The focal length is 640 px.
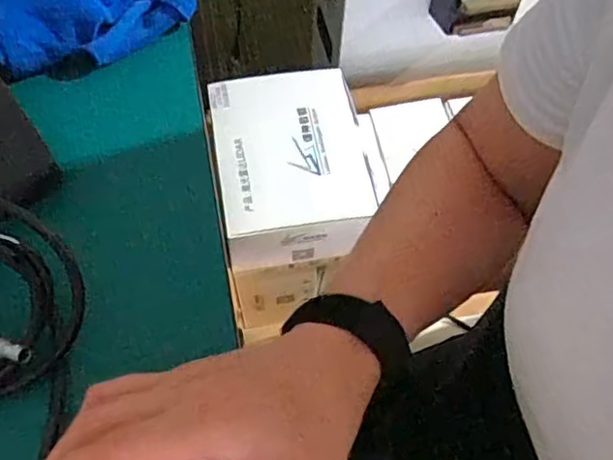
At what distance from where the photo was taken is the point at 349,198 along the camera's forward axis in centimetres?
86.3

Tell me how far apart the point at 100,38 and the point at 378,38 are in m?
0.636

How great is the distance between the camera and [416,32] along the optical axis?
1010mm

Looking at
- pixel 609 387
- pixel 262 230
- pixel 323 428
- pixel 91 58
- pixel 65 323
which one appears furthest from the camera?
pixel 262 230

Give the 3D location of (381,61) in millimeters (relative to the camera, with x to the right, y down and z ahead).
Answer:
(121, -274, 1040)

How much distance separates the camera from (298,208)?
0.854 m

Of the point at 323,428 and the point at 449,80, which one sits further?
the point at 449,80

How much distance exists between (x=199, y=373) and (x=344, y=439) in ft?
0.236

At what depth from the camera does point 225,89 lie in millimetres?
940

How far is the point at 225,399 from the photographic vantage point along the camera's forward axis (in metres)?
0.269

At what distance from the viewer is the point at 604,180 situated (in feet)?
0.812

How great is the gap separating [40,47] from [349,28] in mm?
622

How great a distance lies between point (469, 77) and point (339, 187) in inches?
14.74

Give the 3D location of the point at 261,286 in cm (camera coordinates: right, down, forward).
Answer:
(-7.2, 9.0, 101.4)

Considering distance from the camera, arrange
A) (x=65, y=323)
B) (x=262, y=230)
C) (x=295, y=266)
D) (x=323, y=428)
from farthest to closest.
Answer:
(x=295, y=266), (x=262, y=230), (x=65, y=323), (x=323, y=428)

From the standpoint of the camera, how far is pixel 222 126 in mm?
914

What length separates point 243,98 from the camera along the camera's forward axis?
93.4 centimetres

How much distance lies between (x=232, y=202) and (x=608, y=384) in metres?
0.645

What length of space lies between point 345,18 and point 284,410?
0.785 meters

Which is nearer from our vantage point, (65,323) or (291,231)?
(65,323)

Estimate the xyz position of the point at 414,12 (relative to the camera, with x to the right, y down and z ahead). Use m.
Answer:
(0.163, -0.329, 0.968)

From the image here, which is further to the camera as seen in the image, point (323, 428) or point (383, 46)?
point (383, 46)

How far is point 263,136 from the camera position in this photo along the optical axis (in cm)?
90.7
